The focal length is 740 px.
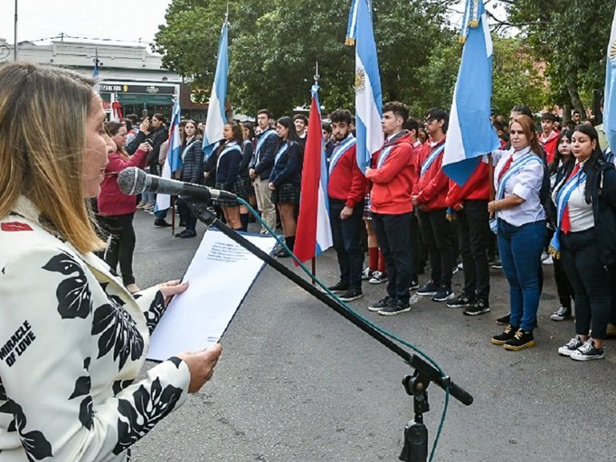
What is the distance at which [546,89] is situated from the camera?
33036mm

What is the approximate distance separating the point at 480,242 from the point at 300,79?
18.9m

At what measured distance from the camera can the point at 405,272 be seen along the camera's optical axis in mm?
7292

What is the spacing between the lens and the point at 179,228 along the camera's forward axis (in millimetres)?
13578

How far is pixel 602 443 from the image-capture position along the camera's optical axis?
4.18 metres

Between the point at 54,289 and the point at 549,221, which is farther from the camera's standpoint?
the point at 549,221

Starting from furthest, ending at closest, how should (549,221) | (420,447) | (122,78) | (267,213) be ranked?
(122,78), (267,213), (549,221), (420,447)

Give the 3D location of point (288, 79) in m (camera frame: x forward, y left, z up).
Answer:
(25.16, 0.67, 5.16)

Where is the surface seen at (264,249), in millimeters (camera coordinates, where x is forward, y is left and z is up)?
(2043, 120, -50)

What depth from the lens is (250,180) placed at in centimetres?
1231

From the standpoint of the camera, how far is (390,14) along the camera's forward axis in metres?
22.4

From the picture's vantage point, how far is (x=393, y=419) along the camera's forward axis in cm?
457

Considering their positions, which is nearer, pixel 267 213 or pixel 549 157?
pixel 549 157

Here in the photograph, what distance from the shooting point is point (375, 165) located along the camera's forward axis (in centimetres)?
759

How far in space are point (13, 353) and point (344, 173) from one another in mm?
7148

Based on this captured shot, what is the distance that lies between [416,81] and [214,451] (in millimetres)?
22274

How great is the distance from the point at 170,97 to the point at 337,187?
136ft

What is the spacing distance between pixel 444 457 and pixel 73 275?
10.0ft

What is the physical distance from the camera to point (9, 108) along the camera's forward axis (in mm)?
1554

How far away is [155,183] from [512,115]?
4.89 metres

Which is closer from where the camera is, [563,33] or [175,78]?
[563,33]

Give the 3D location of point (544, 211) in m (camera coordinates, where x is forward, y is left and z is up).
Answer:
(6.20, -2.00, 0.17)

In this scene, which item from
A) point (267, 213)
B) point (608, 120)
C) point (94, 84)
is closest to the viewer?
point (94, 84)
